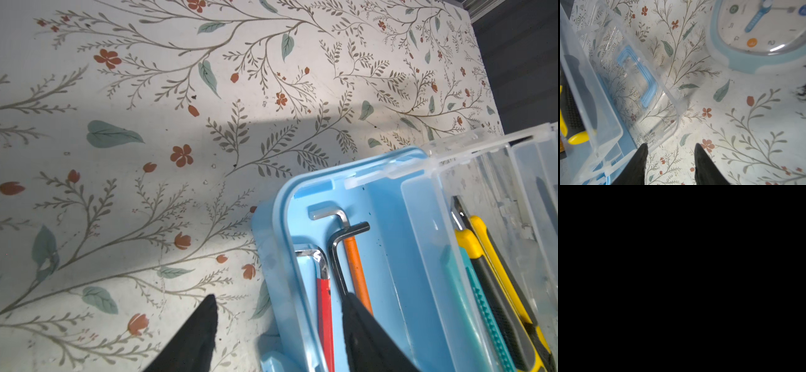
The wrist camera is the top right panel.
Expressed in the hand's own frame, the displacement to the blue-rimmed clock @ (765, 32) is 8.7 centimeters to the right, 8.9 centimeters up and 4.3 centimeters forward.
